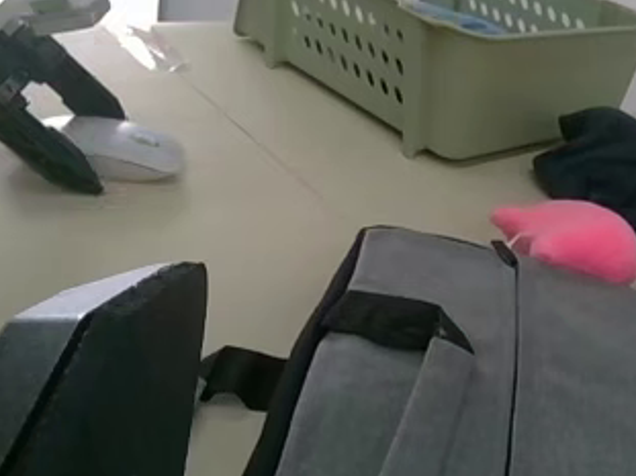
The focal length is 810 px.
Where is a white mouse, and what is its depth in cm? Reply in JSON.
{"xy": [127, 152], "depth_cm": 53.0}
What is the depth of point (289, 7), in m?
0.76
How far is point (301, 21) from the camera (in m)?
0.75
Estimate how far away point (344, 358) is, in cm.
33.4
